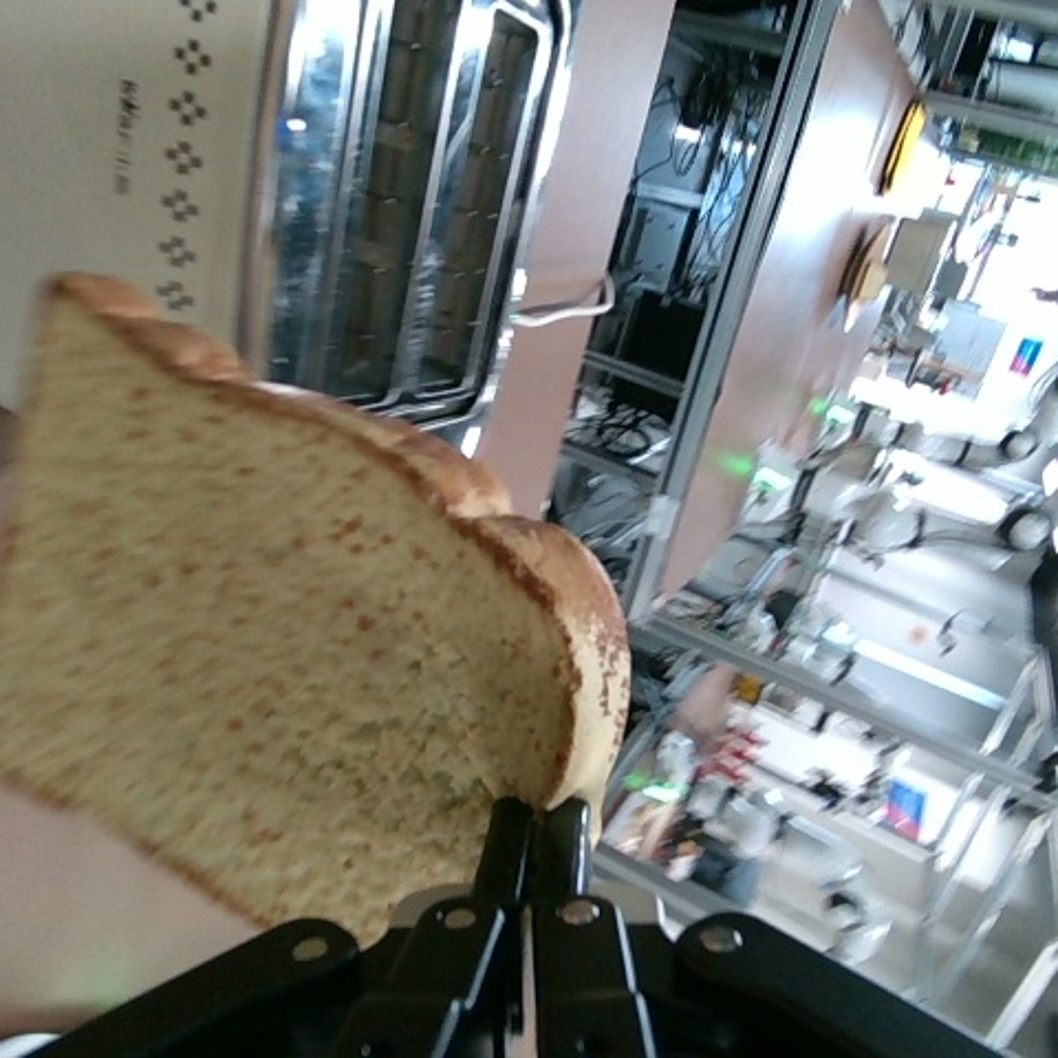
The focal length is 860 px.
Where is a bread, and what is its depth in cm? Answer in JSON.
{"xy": [285, 640], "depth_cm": 16.2}
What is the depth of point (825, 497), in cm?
216.7
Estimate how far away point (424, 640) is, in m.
0.15
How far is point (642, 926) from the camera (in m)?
0.12
